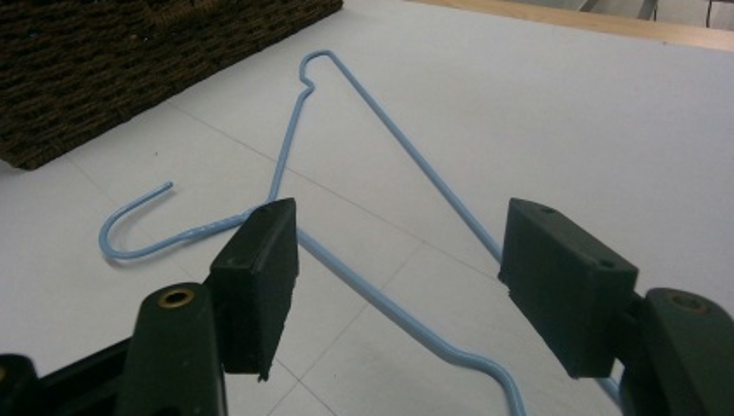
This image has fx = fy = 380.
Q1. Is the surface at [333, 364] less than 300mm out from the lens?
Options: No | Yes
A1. Yes

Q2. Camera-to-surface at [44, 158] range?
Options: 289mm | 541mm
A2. 289mm

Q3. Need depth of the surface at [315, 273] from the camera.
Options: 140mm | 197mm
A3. 197mm

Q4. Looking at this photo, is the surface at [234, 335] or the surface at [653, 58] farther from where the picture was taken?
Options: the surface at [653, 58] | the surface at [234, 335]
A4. the surface at [653, 58]

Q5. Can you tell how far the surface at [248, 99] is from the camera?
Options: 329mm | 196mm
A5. 329mm

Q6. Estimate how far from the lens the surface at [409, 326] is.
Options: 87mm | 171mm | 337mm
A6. 171mm

